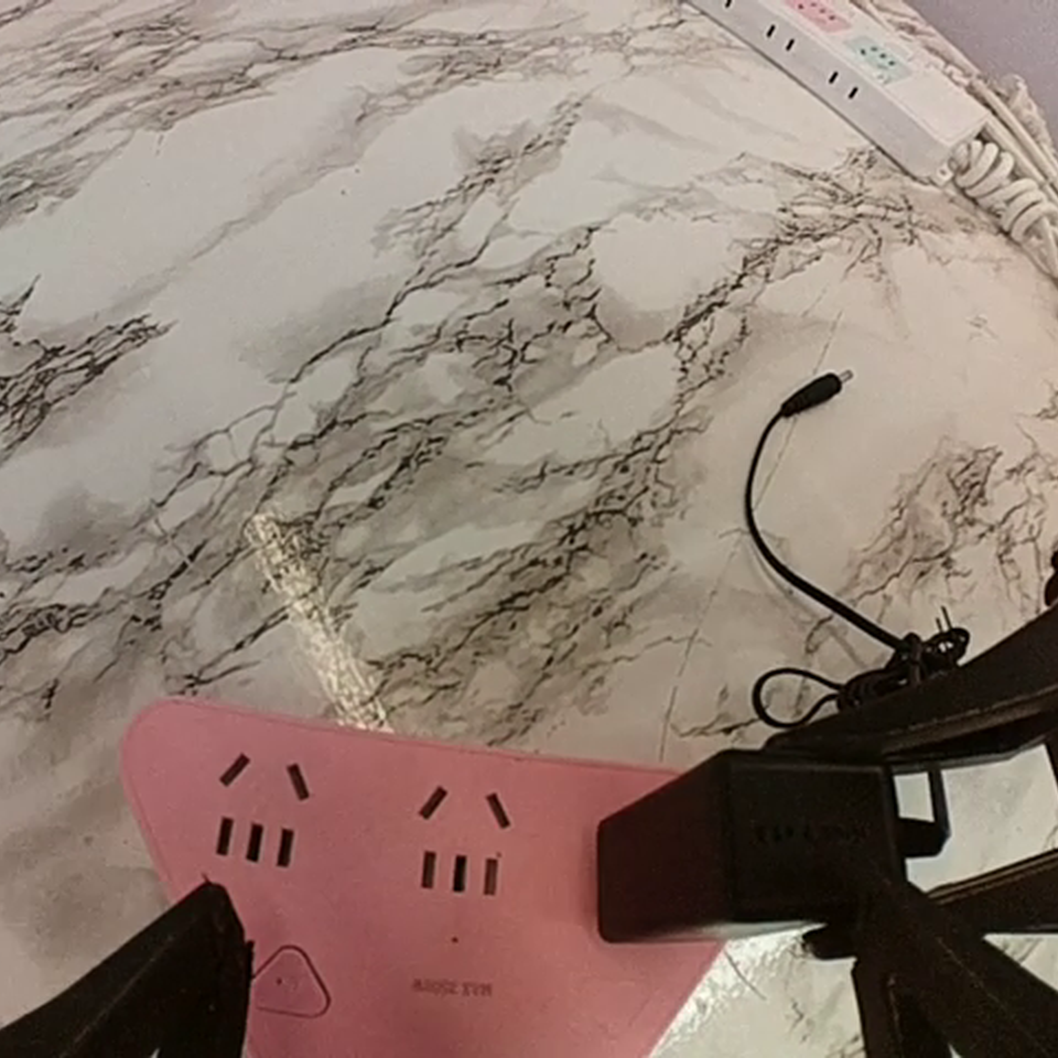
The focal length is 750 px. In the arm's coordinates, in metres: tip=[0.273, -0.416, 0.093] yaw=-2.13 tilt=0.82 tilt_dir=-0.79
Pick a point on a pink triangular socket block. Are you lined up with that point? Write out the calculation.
Pink triangular socket block: pixel (408, 880)
Going straight down, the gripper lands at: (495, 896)
Error right in the picture ≈ -0.017 m
Error up in the picture ≈ 0.004 m
Picture right, in the arm's axes = (cos(yaw), sin(yaw)) = (cos(-2.13), sin(-2.13)) = (-0.531, -0.848)
Picture up, in the arm's axes = (-sin(yaw), cos(yaw)) = (0.848, -0.531)
Move = error right × picture right + error up × picture up = -0.017 × (-0.531, -0.848) + 0.004 × (0.848, -0.531) = (0.012, 0.012) m
New position = tip + move = (0.273, -0.416) + (0.012, 0.012) = (0.285, -0.404) m
Length of the move = √(0.012² + 0.012²) = 0.017 m
Lined up (within 0.02 m)? 0.017 < 0.02, so yes
